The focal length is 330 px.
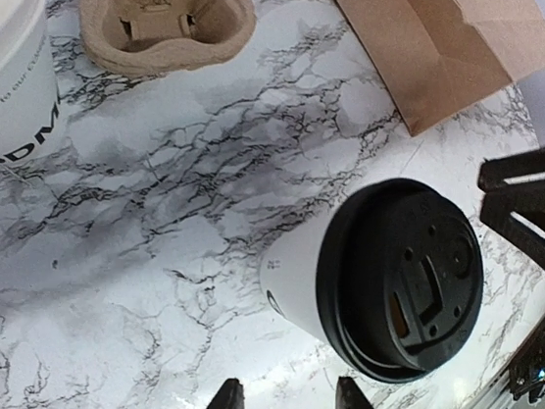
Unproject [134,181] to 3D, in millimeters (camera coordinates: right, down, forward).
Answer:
(-86, -15, 196)

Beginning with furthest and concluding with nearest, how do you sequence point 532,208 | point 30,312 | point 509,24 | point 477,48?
point 509,24
point 477,48
point 30,312
point 532,208

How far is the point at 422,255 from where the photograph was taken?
0.116 m

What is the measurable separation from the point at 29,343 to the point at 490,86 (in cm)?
36.3

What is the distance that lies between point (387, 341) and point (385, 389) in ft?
0.597

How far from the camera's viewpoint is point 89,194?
7.24 inches

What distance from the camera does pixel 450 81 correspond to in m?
0.241

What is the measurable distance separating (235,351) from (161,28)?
0.227 metres

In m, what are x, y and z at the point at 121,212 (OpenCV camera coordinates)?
(-0.093, 0.004, 0.190)

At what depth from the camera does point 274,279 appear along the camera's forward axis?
18.9cm

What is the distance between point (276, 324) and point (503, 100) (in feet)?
1.481

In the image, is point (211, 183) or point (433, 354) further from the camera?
point (211, 183)

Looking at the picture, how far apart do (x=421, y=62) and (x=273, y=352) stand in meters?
0.270

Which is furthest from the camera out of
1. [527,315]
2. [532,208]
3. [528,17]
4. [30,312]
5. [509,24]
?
[527,315]

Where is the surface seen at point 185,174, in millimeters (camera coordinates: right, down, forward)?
(-56, -20, 209)

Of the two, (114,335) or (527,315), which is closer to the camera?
(114,335)

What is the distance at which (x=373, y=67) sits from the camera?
0.290 m

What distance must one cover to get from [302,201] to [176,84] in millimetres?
122

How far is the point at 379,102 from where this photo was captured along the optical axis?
0.284 metres

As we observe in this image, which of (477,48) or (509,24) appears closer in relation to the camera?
(477,48)

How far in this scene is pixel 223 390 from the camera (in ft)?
0.266

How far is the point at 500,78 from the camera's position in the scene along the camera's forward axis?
19.3 centimetres

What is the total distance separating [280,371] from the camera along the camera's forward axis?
0.691ft
